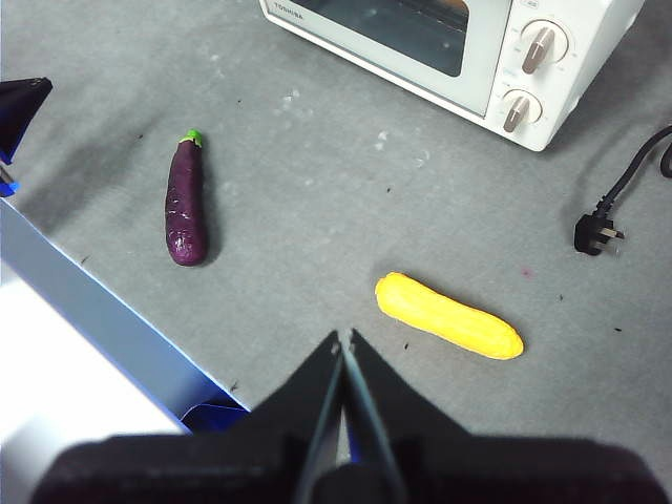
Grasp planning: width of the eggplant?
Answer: Roughly 3.4 cm
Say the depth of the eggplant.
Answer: Roughly 46.6 cm
